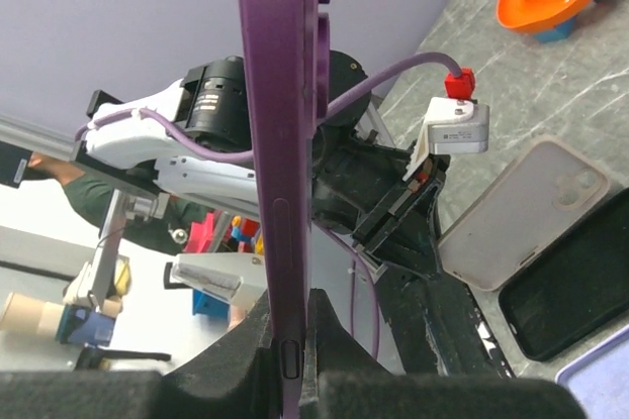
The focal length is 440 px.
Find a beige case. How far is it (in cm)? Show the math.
Location: (548, 187)
Edges: (459, 278), (582, 155)
Size in pixels = √((582 − 459)² + (278 − 155)²) = 174 px
True size ≈ 15.2 cm
Depth = focal length × true size ÷ size in pixels = 440 × 15.2 ÷ 174 = 38.4 cm
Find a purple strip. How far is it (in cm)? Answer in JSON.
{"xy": [280, 32], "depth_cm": 6.2}
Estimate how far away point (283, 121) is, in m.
0.070
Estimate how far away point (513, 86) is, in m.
0.482
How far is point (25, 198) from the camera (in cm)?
298.9
